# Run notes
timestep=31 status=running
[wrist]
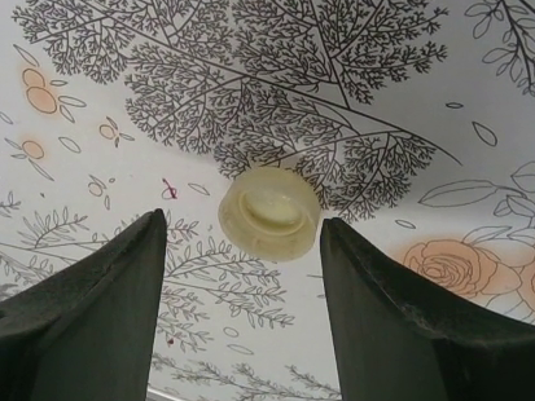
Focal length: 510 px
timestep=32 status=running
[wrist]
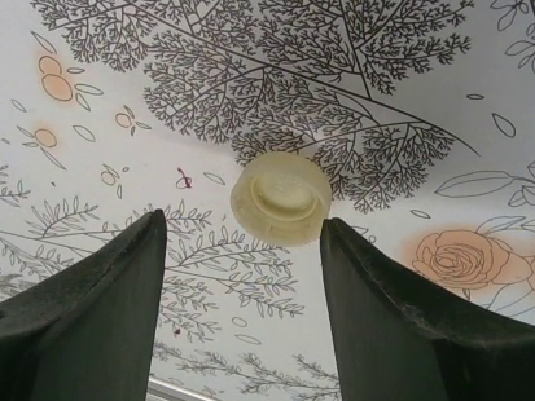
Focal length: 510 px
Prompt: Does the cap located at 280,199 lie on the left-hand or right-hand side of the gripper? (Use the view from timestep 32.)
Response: right

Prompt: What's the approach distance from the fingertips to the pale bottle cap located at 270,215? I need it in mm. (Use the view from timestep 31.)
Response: 8 mm

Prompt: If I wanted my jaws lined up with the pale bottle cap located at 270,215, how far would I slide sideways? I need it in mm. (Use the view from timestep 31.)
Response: right by 8 mm

